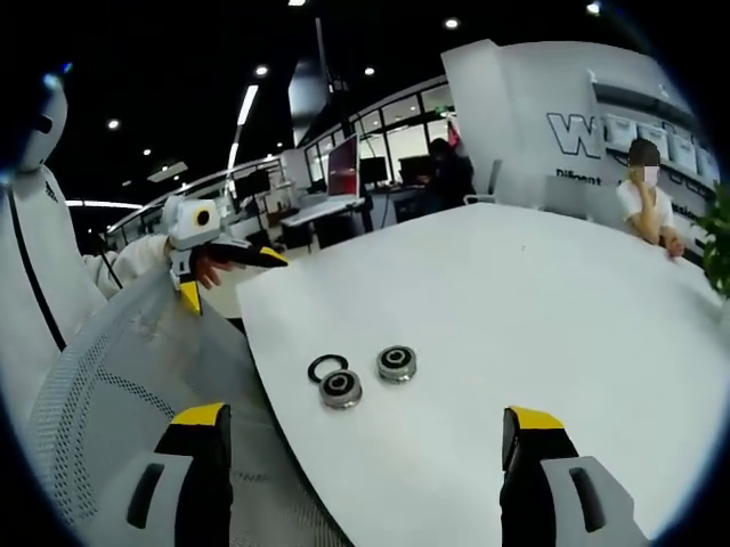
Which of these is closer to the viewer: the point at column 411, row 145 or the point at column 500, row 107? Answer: the point at column 500, row 107
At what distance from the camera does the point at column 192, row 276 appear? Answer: 23.5 cm
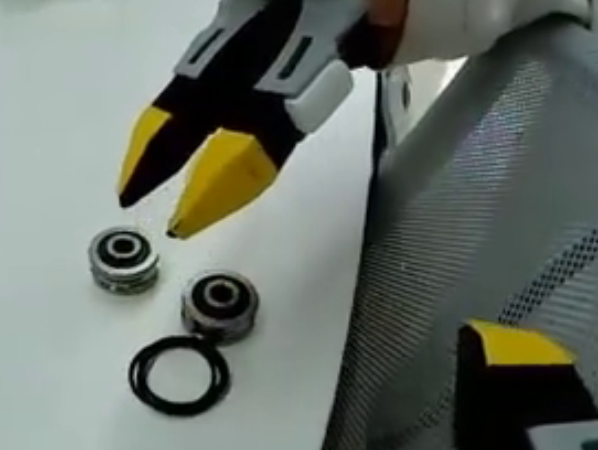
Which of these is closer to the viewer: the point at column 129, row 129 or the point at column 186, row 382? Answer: the point at column 186, row 382
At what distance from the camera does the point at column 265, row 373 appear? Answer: 24.0 cm
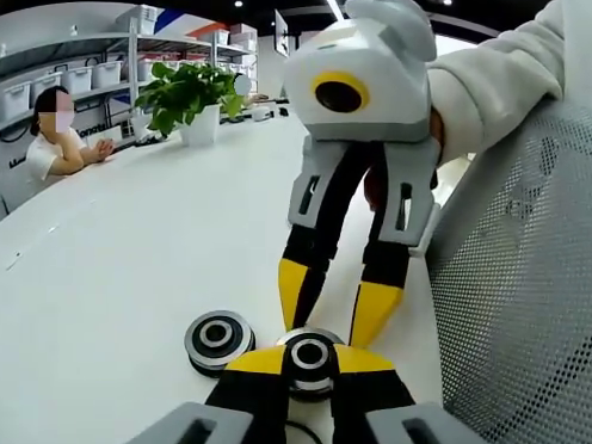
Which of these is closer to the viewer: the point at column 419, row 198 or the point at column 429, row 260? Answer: the point at column 419, row 198
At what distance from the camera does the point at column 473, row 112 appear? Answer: 15.6 cm
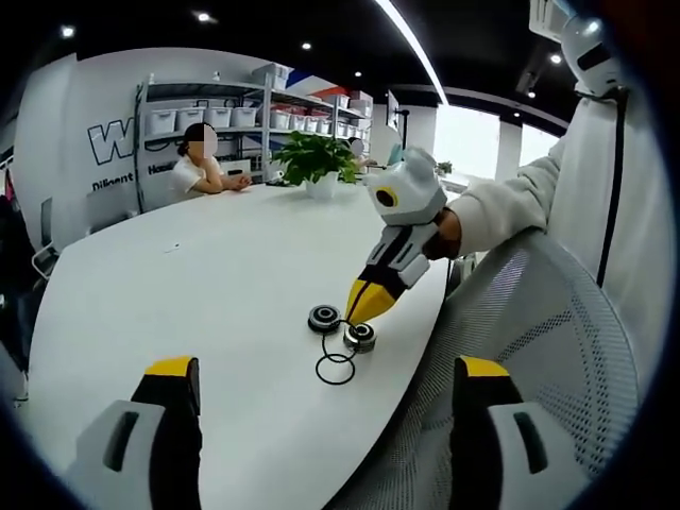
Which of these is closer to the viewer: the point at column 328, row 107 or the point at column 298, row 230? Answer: the point at column 298, row 230
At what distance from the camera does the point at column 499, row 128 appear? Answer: 359.2 cm
